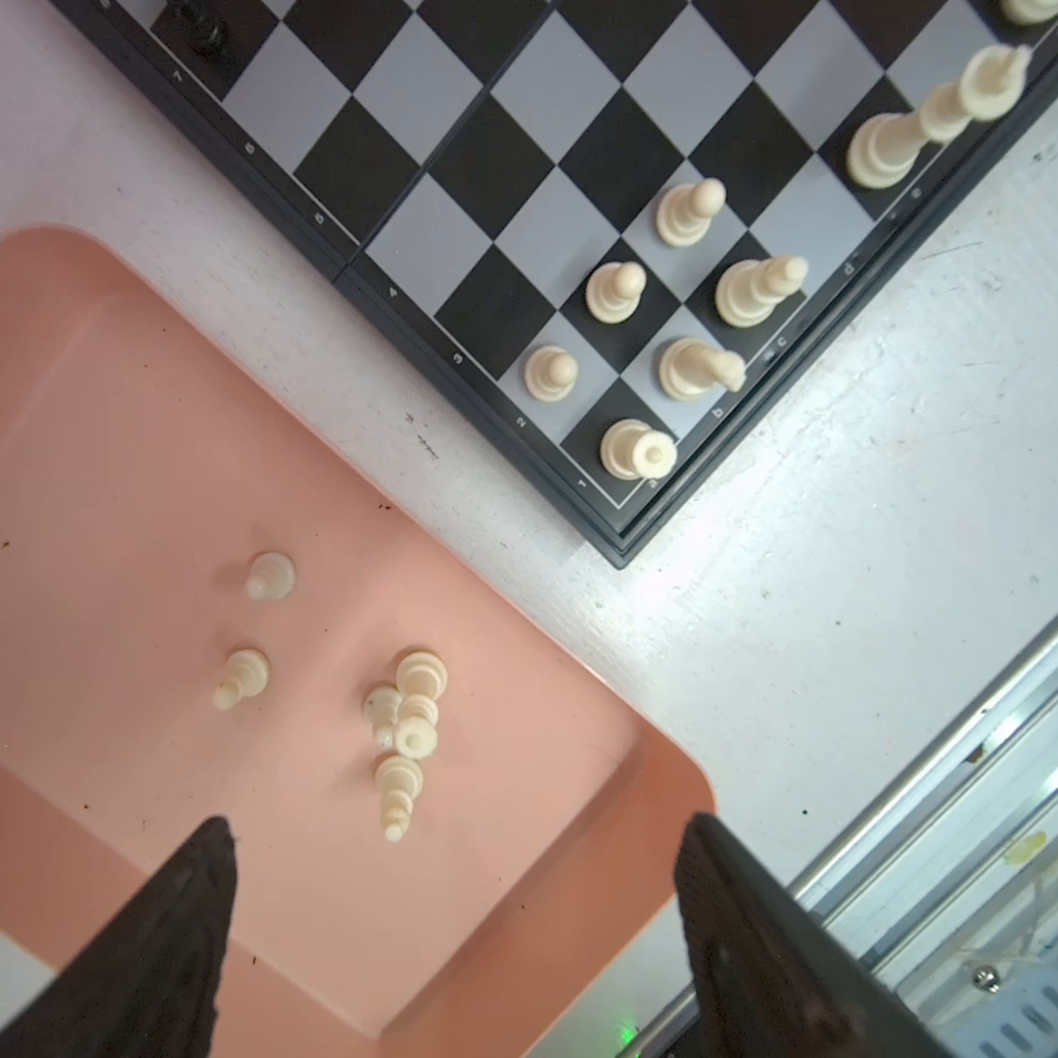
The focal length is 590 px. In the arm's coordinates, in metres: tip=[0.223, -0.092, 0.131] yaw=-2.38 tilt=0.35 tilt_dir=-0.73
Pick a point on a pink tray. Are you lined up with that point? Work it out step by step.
Pink tray: at (3, 619)
Where the gripper would land: (454, 631)
Gap right in the picture ~ -0.166 m
Gap up in the picture ~ 0.005 m
Picture right, in the arm's axes = (cos(yaw), sin(yaw)) = (cos(-2.38), sin(-2.38)) = (-0.724, -0.690)
Picture up, in the arm's axes = (-sin(yaw), cos(yaw)) = (0.690, -0.724)
Move = gap right * picture right + gap up * picture up = -0.166 * (-0.724, -0.690) + 0.005 * (0.690, -0.724) = (0.124, 0.111) m
Target = tip + move = (0.223, -0.092) + (0.124, 0.111) = (0.347, 0.019) m
Length of the move = sqrt(0.124**2 + 0.111**2) = 0.166 m
Lined up (within 0.02 m)? 0.166 >= 0.02, so no
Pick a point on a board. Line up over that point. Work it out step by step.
Board: at (462, 145)
Where the gripper would land: (454, 631)
Gap right in the picture ~ 0.003 m
Gap up in the picture ~ 0.145 m
Picture right, in the arm's axes = (cos(yaw), sin(yaw)) = (cos(-2.38), sin(-2.38)) = (-0.724, -0.690)
Picture up, in the arm's axes = (-sin(yaw), cos(yaw)) = (0.690, -0.724)
Move = gap right * picture right + gap up * picture up = 0.003 * (-0.724, -0.690) + 0.145 * (0.690, -0.724) = (0.098, -0.107) m
Target = tip + move = (0.223, -0.092) + (0.098, -0.107) = (0.321, -0.199) m
Length of the move = sqrt(0.098**2 + (-0.107)**2) = 0.145 m
Already lined up (within 0.02 m)? 0.145 >= 0.02, so no
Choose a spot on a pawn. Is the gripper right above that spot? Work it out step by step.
Pawn: at (691, 204)
Where the gripper would land: (454, 631)
Gap right in the picture ~ 0.065 m
Gap up in the picture ~ 0.123 m
Picture right, in the arm's axes = (cos(yaw), sin(yaw)) = (cos(-2.38), sin(-2.38)) = (-0.724, -0.690)
Picture up, in the arm's axes = (-sin(yaw), cos(yaw)) = (0.690, -0.724)
Move = gap right * picture right + gap up * picture up = 0.065 * (-0.724, -0.690) + 0.123 * (0.690, -0.724) = (0.038, -0.134) m
Target = tip + move = (0.223, -0.092) + (0.038, -0.134) = (0.261, -0.226) m
Length of the move = sqrt(0.038**2 + (-0.134)**2) = 0.139 m
Lined up (within 0.02 m)? 0.139 >= 0.02, so no
